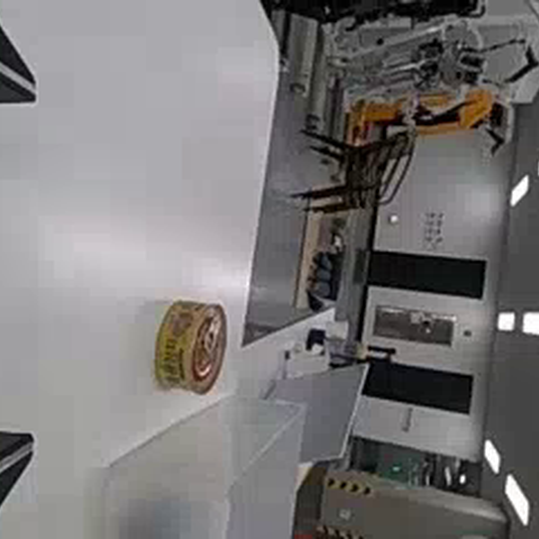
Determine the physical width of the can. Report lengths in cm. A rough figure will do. 6cm
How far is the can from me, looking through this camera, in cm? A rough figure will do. 38cm
